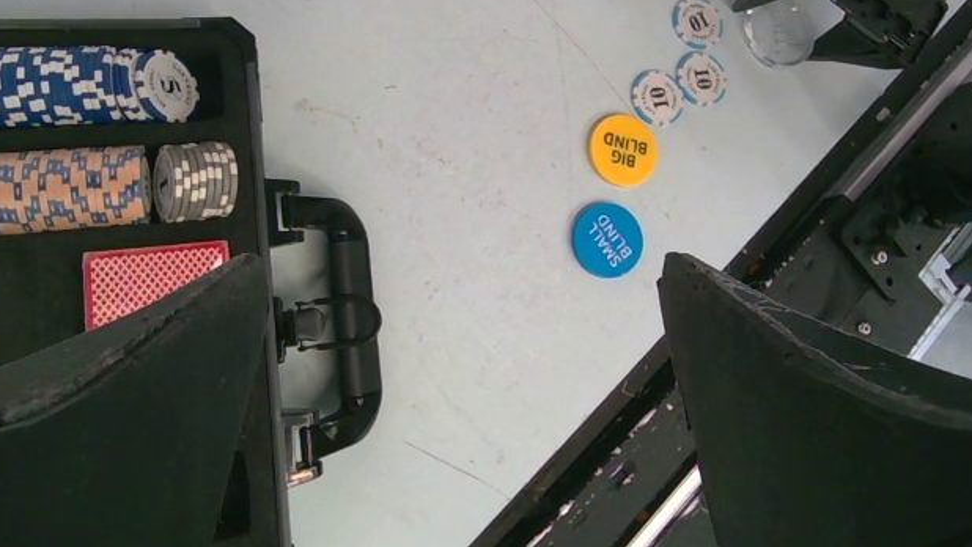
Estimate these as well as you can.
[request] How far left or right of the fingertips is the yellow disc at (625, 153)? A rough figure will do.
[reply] Right by 11 cm
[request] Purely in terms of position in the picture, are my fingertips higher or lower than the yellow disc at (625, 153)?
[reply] Lower
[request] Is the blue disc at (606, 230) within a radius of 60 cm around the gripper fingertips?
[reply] Yep
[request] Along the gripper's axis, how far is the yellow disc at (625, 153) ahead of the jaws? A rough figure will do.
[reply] 23 cm
